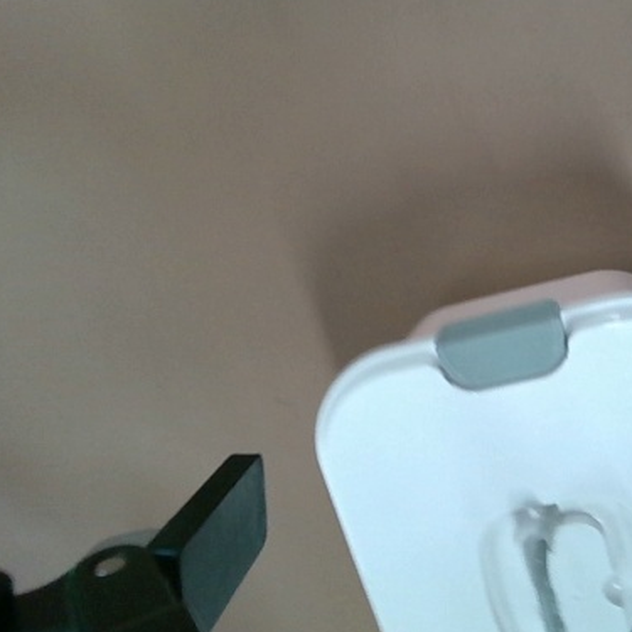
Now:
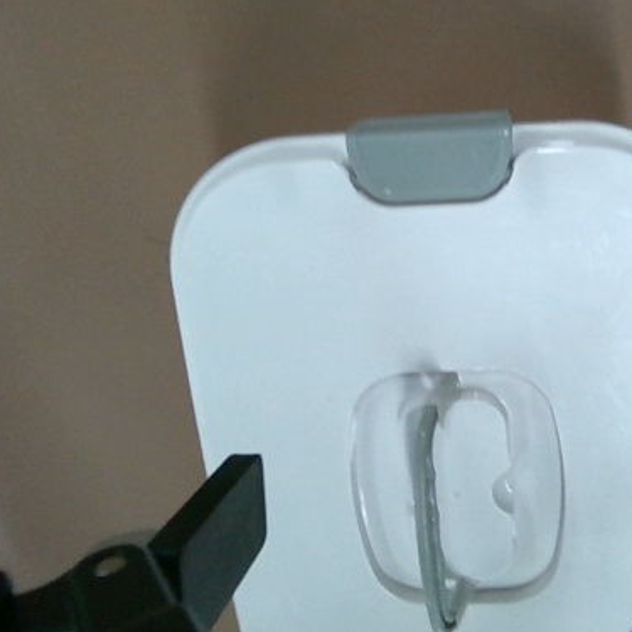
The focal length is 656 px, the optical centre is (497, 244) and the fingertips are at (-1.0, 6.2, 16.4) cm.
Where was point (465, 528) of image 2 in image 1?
[587, 622]
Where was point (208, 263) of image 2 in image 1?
[349, 455]
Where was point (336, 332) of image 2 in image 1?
[455, 490]
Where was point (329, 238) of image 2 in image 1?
[436, 421]
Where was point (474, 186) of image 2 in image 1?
[541, 365]
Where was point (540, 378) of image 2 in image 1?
[623, 497]
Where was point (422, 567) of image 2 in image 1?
out of view
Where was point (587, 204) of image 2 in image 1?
out of view
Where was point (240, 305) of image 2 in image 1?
[378, 482]
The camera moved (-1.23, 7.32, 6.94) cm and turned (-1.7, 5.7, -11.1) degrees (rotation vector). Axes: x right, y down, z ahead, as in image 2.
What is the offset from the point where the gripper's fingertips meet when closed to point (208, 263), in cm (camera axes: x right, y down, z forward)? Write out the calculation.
Match in image 1: (349, 455)
Lens distortion: small
With the camera's turn undone = (349, 455) rotated by (1.7, -5.7, 11.1) degrees = (243, 401)
Parallax in y = 401 - 263 = 138 px
Pixels from centre = 401 - 244 = 157 px
Depth = (focal length × move down - pixels from centre × move ahead) / parallax = (656 × 7.32 - 157 × 6.94) / 138 = (4801.92 - 1089.58) / 138 = 3712.34 / 138 = 26.9 cm
Right of the camera ≈ -12.0 cm
Down from the camera ≈ 0.8 cm
From the fingertips = (right, down, depth) - fingertips = (-12.0, 0.8, 26.9) - (-1.0, 6.2, 16.4) = (-11.0, -5.4, 10.5) cm
Between the fingers? no
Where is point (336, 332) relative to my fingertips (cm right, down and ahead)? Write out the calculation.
Match in image 1: (455, 490)
Lens distortion: small
With the camera's turn undone = (455, 490) rotated by (1.7, -5.7, 11.1) degrees = (345, 453)
Parallax in y = 453 - 332 = 121 px
Pixels from centre = 453 - 244 = 209 px
Depth = (focal length × move down - pixels from centre × move ahead) / parallax = (656 × 7.32 - 209 × 6.94) / 121 = (4801.92 - 1450.46) / 121 = 3351.46 / 121 = 27.7 cm
Right of the camera = (x - centre x) × depth / focal length = (336 - 497) × 27.7 / 656 = -6.8 cm
Down from the camera = (y - centre y) × depth / focal length = (332 - 244) × 27.7 / 656 = 3.7 cm
From the fingertips = (right, down, depth) - fingertips = (-6.8, 3.7, 27.7) - (-1.0, 6.2, 16.4) = (-5.8, -2.5, 11.3) cm
Between the fingers? no
